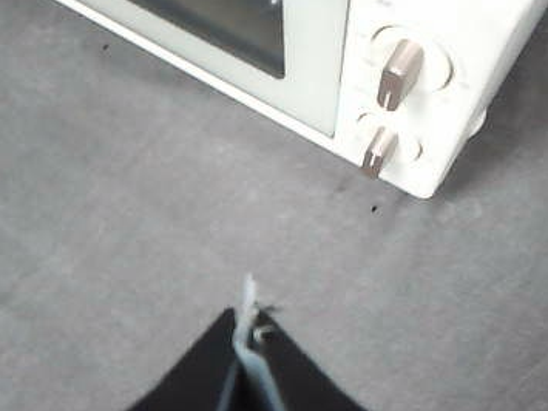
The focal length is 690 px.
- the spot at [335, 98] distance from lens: 36.9 cm
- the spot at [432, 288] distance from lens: 41.6 cm
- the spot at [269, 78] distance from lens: 39.1 cm
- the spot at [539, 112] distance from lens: 45.5 cm
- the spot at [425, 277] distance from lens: 41.8 cm
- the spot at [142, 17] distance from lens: 41.3 cm
